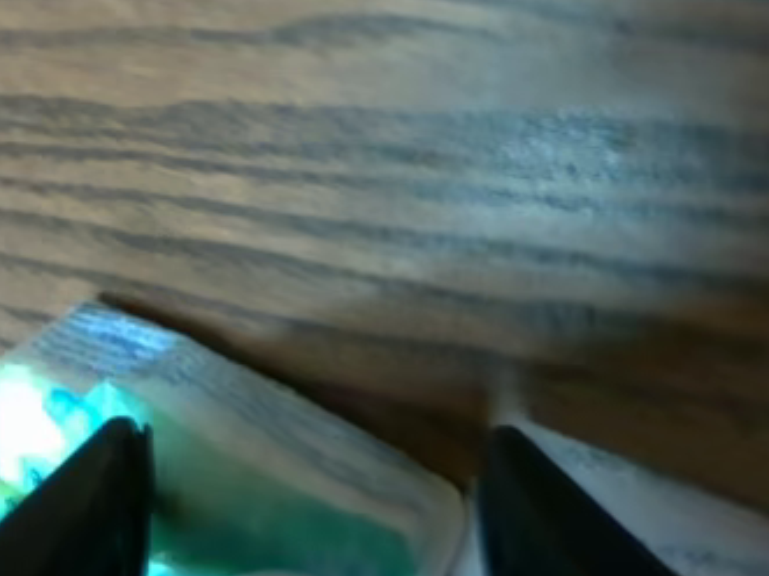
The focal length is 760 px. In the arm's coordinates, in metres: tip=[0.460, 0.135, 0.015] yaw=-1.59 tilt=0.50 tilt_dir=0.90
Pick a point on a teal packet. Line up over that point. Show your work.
Teal packet: at (305, 521)
Going straight down, the gripper lands at: (388, 399)
Error right in the picture ≈ -0.003 m
Error up in the picture ≈ -0.009 m
Picture right, in the arm's axes = (cos(yaw), sin(yaw)) = (cos(-1.59), sin(-1.59)) = (-0.019, -1.000)
Picture up, in the arm's axes = (-sin(yaw), cos(yaw)) = (1.000, -0.019)
Move = error right · picture right + error up · picture up = -0.003 · (-0.019, -1.000) + (-0.009) · (1.000, -0.019) = (-0.009, 0.003) m
Target = tip + move = (0.460, 0.135) + (-0.009, 0.003) = (0.451, 0.138) m
Distance to move = √((-0.009)² + 0.003²) = 0.009 m
Lined up to begin with (within 0.02 m)? 0.009 < 0.02, so yes
